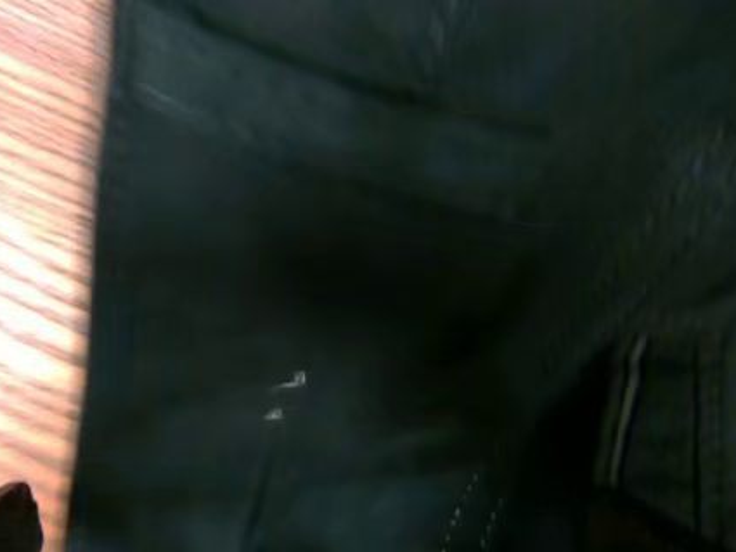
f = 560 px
Prompt: I want to know how far the dark fabric @ column 442, row 192 is from the camera. Roughly is fine.
Response: 4 inches

Prompt: Give the two-axis move, ignoring depth, that centers the gripper on the dark fabric @ column 442, row 192. Roughly is fine.
Response: right: 1 inch, up: 2 inches

